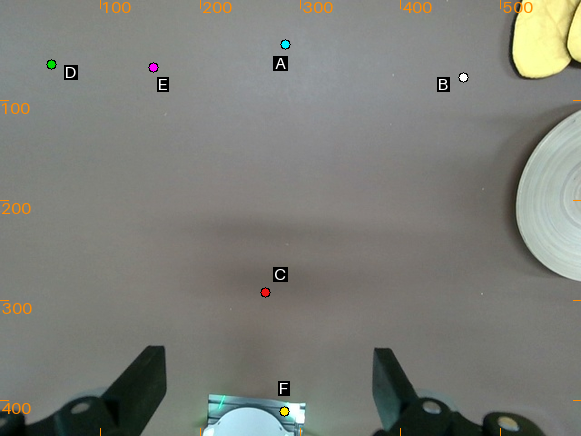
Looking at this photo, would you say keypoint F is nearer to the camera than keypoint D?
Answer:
no
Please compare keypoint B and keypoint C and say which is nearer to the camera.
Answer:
keypoint B
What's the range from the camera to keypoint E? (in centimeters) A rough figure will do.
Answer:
56
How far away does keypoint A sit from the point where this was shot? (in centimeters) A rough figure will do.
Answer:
54
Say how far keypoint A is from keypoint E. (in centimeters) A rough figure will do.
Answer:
21
